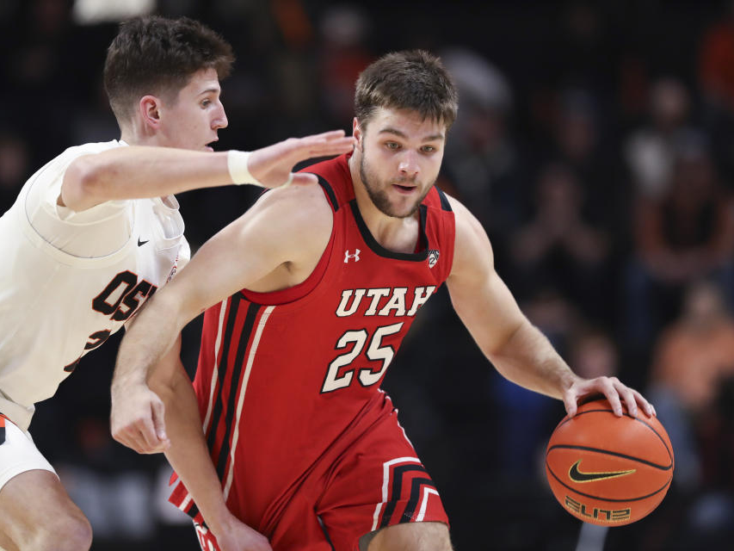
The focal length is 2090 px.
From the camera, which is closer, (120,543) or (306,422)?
(306,422)

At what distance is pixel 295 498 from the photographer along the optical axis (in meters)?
9.08

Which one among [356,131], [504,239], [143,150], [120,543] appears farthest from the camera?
[504,239]

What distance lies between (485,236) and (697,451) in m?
6.94

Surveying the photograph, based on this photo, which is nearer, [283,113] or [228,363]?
[228,363]

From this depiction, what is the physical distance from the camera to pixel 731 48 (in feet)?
72.3

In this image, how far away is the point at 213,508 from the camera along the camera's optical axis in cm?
892

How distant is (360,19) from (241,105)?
3.74 meters

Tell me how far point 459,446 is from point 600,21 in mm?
6731

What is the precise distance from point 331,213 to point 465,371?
10488 millimetres

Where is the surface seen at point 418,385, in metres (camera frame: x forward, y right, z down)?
(18.16, 0.45, 0.95)

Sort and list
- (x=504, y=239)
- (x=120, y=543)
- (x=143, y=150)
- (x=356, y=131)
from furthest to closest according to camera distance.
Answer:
(x=504, y=239)
(x=120, y=543)
(x=356, y=131)
(x=143, y=150)

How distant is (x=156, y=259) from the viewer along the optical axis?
337 inches

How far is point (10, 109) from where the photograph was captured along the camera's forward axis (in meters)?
18.7

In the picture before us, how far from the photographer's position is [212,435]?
9276mm

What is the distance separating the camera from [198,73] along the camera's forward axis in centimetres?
861

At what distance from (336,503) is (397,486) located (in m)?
0.31

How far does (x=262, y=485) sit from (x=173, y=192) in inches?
90.0

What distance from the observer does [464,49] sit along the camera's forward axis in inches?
911

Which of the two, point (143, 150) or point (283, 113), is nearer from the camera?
point (143, 150)

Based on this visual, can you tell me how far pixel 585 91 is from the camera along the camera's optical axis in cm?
2169

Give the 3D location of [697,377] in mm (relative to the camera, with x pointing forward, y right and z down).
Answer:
(17649, 2785, 859)

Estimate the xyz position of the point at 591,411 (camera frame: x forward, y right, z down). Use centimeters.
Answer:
(899, 96, 59)
